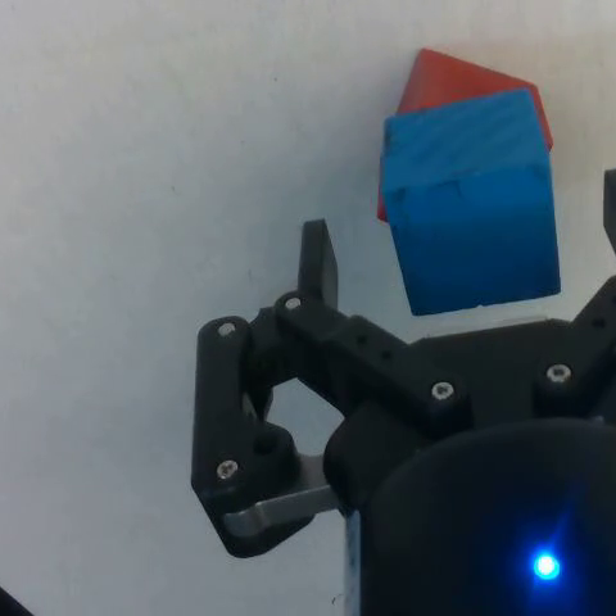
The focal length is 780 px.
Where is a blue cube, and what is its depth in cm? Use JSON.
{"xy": [465, 166], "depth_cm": 22.3}
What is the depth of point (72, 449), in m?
0.462
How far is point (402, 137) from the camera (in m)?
0.244
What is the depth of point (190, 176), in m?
0.339
